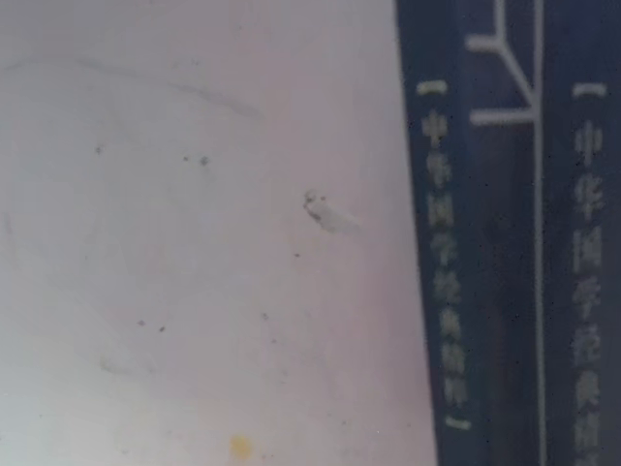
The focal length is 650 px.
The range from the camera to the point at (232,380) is 0.124 m.
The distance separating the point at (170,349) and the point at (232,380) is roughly 0.012 m.
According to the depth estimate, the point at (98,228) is 0.131 m from the camera.
